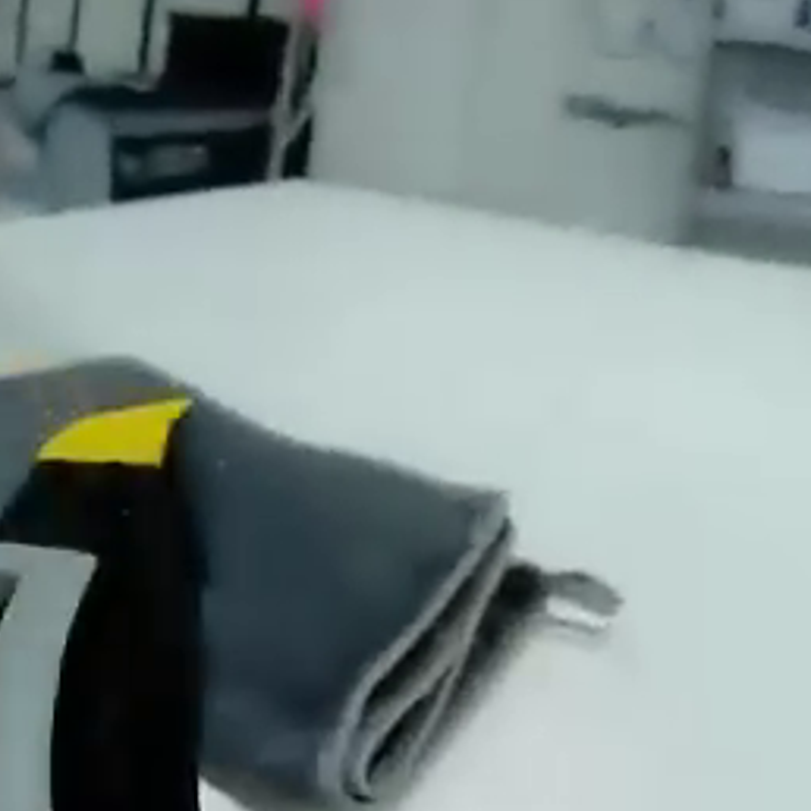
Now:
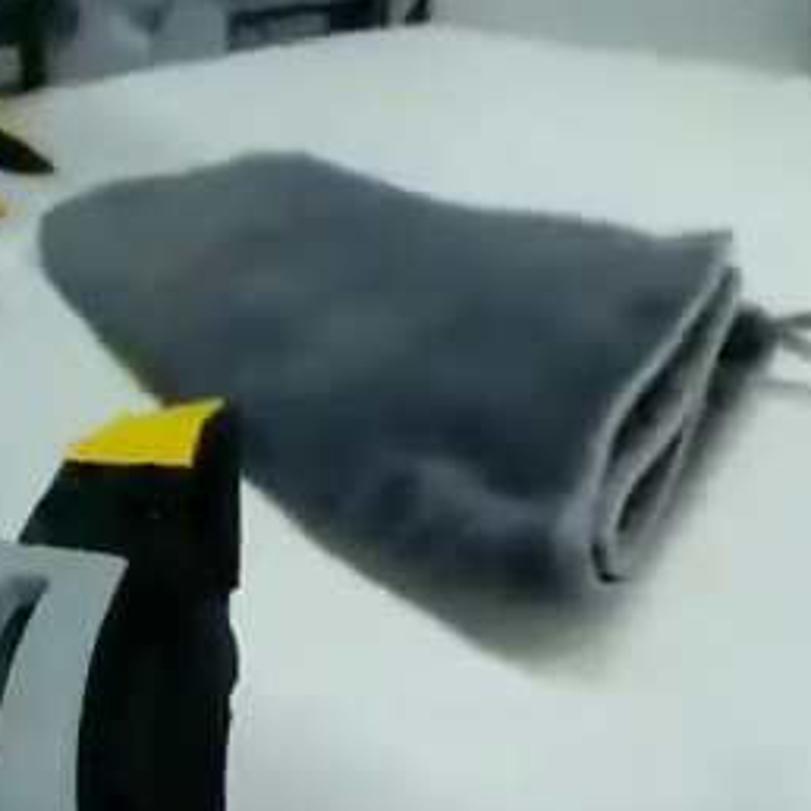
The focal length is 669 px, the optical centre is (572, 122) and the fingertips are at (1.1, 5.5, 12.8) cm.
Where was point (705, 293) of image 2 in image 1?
[477, 552]
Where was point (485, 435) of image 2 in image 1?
[268, 667]
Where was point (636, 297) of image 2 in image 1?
[412, 552]
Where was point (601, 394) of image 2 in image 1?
[367, 649]
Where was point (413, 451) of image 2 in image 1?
[208, 676]
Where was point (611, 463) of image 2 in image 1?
[364, 715]
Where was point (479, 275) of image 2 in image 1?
[282, 515]
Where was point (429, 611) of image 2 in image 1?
[237, 799]
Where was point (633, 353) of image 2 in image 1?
[400, 611]
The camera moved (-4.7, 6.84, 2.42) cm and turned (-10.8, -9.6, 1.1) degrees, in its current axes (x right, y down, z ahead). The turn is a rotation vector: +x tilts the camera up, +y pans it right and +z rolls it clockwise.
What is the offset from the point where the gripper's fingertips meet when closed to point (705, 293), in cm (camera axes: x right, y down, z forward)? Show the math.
In image 1: (477, 552)
Lens distortion: too large to triangulate
Depth ~ 25.0 cm
Right of the camera ~ 5.2 cm
Down from the camera ~ 6.7 cm
From the fingertips = (right, down, depth) - fingertips = (5.2, 6.7, 25.0) - (1.1, 5.5, 12.8) = (4.1, 1.2, 12.2) cm
If I closed now, would that point be between the fingertips? no
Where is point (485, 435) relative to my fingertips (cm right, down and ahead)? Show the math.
In image 1: (268, 667)
Lens distortion: too large to triangulate
Depth ~ 17.8 cm
Right of the camera ~ -2.5 cm
Down from the camera ~ 9.1 cm
From the fingertips = (right, down, depth) - fingertips = (-2.5, 9.1, 17.8) - (1.1, 5.5, 12.8) = (-3.6, 3.6, 5.0) cm
If I closed now, would that point be between the fingertips? no
